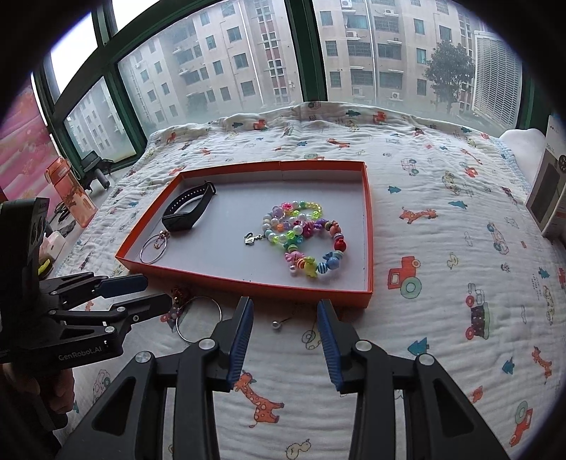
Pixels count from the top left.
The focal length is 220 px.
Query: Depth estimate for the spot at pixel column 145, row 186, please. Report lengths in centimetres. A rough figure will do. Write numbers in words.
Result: forty-one centimetres
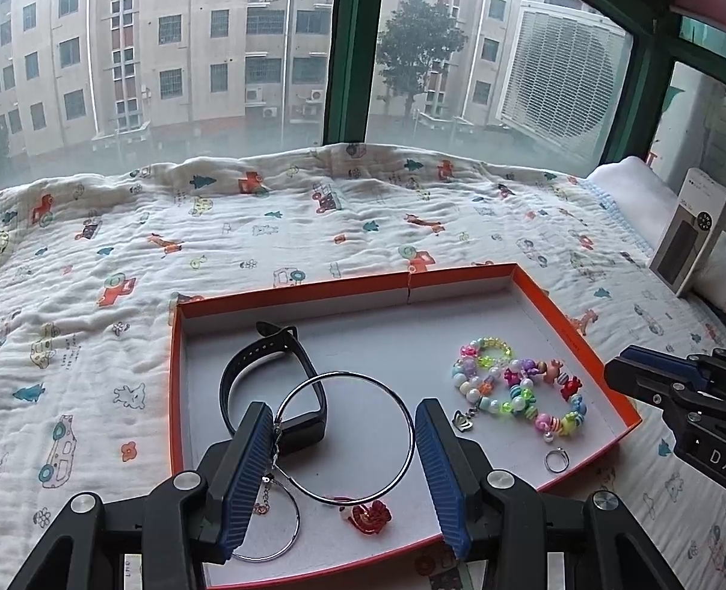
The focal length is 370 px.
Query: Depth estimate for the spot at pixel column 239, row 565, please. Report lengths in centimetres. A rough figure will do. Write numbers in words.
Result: fourteen centimetres
